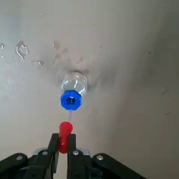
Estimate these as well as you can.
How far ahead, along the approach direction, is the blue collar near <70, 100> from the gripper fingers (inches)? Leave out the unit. 3.8
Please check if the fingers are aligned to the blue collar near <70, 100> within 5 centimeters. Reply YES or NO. YES.
